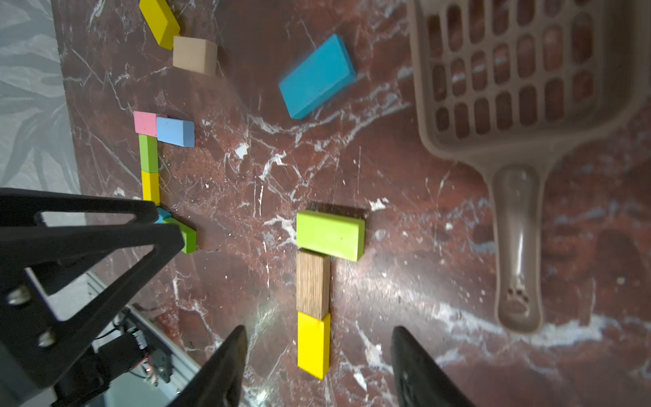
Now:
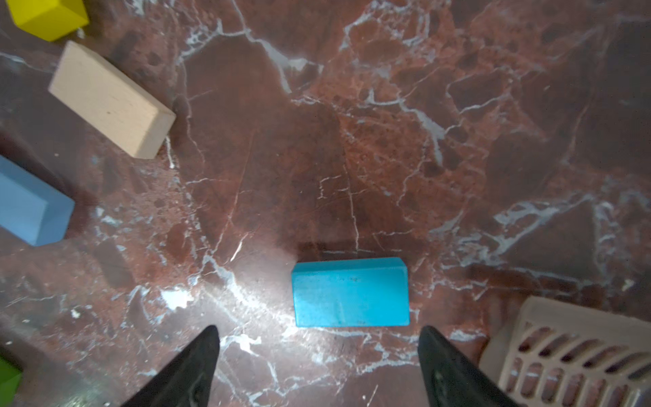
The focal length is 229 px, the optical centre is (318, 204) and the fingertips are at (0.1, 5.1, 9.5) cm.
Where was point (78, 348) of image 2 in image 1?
[212, 205]
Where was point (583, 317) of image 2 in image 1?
out of view
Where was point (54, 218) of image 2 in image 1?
[188, 136]
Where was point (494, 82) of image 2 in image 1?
out of view
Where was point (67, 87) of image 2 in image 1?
[177, 57]
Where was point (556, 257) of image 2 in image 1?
out of view
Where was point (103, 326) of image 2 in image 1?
[218, 186]
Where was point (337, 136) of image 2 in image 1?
out of view
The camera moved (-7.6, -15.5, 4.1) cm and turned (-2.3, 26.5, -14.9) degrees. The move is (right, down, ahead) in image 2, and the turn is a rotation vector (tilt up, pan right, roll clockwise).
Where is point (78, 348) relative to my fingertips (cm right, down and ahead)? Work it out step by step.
Match in image 1: (212, 205)
Lens distortion: small
With the camera's turn undone = (212, 205) rotated by (2.3, -26.5, 14.9) degrees = (40, 136)
Disparity in y = 136 − 348 = -212 px
Pixels from centre = 136 − 204 = -68 px
Depth = (focal length × move down − pixels from centre × move ahead) ÷ disparity = (229 × (-15.5) − (-68) × 4.1) ÷ (-212) = (-3549.5 − (-278.8)) ÷ (-212) = -3270.7 ÷ (-212) = 15.4 cm
Right of the camera ≈ -16.2 cm
Down from the camera ≈ 9.1 cm
From the fingertips = (right, down, depth) − fingertips = (-16.2, 9.1, 15.4) − (0.1, 5.1, 9.5) = (-16.3, 4.0, 5.9) cm
If I closed now, would that point be between the fingertips? no
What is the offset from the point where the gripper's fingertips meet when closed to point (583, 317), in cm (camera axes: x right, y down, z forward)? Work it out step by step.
Match in image 1: out of view, so can't triangulate
Depth by eye ≈ 10.1 cm
Right of the camera ≈ 11.7 cm
Down from the camera ≈ 4.6 cm
From the fingertips = (right, down, depth) − fingertips = (11.7, 4.6, 10.1) − (0.1, 5.1, 9.5) = (11.6, -0.5, 0.6) cm
If I closed now, would that point be between the fingertips? no
